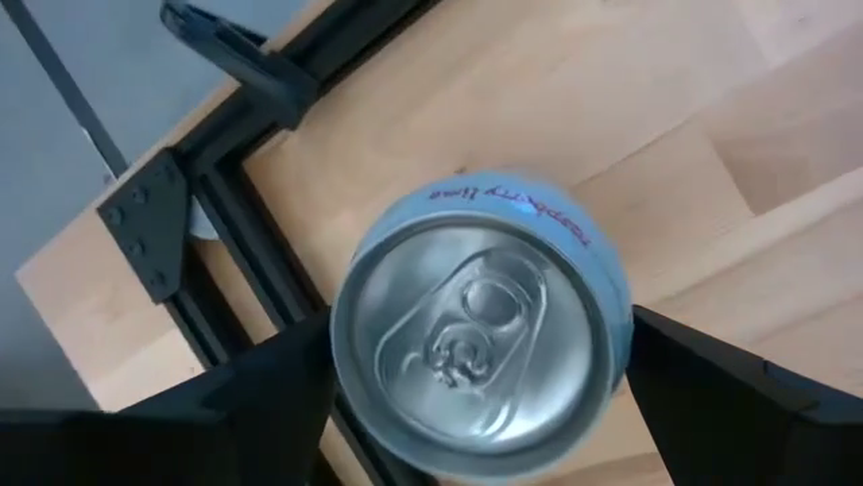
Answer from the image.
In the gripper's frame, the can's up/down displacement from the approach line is 14 mm up.
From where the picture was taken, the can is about 83 mm away.
